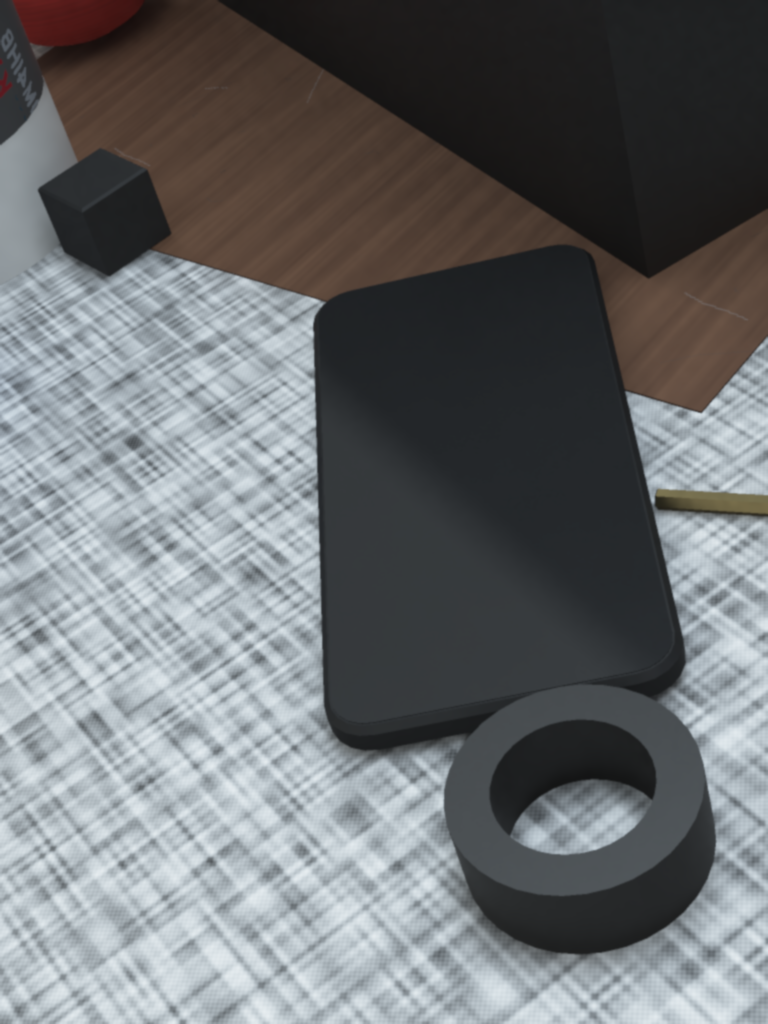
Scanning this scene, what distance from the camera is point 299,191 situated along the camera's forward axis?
0.557 metres

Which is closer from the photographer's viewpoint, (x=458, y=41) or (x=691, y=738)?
(x=691, y=738)

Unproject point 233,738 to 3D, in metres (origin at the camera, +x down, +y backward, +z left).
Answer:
(0.050, -0.399, 0.033)

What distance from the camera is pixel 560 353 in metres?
0.456

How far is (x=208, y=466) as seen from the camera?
18.53 inches

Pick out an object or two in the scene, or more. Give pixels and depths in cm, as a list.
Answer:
- phone (480, 501): 42.3 cm

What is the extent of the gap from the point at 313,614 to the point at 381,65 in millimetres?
218

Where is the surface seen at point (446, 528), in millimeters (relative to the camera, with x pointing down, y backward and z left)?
(4, -419, -14)

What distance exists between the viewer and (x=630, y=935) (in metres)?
0.335

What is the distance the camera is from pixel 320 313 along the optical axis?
1.618ft

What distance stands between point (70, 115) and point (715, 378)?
0.931 feet

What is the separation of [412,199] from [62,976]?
0.266m

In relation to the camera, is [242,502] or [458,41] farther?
[458,41]

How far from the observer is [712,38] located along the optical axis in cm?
45.3

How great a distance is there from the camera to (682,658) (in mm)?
379

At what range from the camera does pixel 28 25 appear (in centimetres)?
64.0

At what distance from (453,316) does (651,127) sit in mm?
70

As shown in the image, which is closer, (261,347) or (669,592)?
(669,592)
